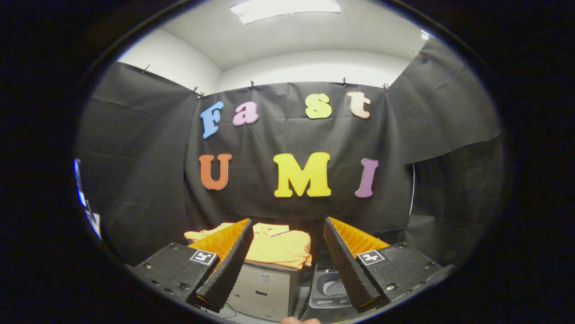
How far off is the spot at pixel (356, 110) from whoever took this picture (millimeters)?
It's roughly 896 millimeters from the lens.
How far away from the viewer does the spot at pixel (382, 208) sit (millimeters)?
Depth: 834 millimeters.
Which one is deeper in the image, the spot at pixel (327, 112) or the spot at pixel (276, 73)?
The more distant is the spot at pixel (276, 73).
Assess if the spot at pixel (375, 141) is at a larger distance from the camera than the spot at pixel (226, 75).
no
